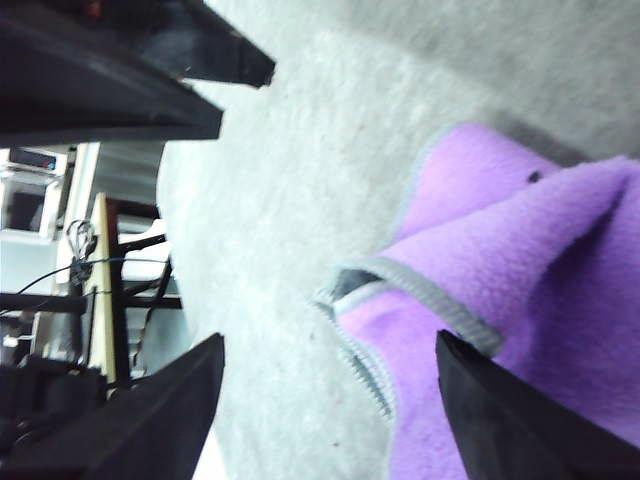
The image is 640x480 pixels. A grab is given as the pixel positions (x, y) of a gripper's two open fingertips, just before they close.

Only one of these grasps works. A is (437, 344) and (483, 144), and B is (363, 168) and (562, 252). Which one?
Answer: A

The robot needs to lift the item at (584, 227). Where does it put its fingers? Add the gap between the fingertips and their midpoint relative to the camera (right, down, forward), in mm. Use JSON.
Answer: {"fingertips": [[456, 214], [525, 394]], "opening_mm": 54, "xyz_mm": [44, 16, 125]}

